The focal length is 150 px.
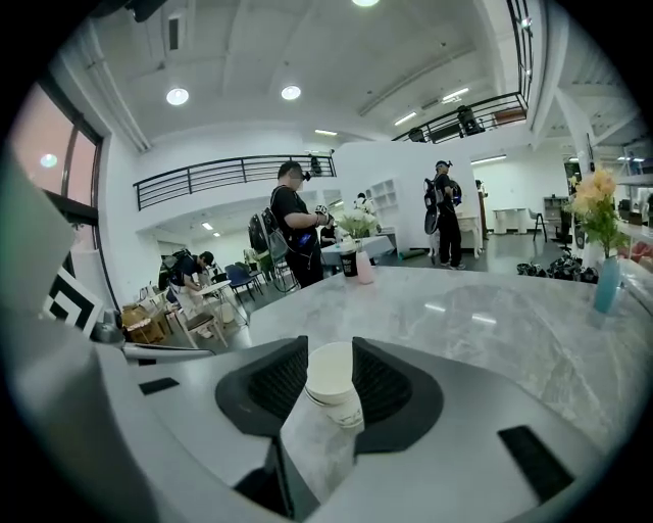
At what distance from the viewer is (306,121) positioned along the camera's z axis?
426.7 centimetres

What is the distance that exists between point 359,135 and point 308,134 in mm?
2258

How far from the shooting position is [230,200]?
3503 mm

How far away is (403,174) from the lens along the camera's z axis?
10.406 feet

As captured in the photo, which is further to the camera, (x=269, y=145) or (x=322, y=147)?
(x=322, y=147)

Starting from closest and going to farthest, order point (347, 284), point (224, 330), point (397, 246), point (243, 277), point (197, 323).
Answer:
point (347, 284)
point (197, 323)
point (224, 330)
point (243, 277)
point (397, 246)

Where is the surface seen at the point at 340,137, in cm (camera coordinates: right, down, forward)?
(42.3, -522.2, 530.8)

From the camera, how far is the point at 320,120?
4441mm

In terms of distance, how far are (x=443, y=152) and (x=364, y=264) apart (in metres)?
3.76

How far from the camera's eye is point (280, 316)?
50.7 cm

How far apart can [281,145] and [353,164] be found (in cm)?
246.3

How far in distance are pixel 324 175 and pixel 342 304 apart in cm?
553.2

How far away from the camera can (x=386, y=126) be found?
542.2 centimetres

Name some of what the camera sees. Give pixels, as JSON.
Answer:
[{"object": "white paper cup", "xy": [333, 387]}]

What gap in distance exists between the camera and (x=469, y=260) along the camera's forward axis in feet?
7.07

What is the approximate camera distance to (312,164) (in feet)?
15.38

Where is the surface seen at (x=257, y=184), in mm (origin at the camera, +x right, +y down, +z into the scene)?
(-2047, -2256, 3851)

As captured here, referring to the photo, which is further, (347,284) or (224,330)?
(224,330)
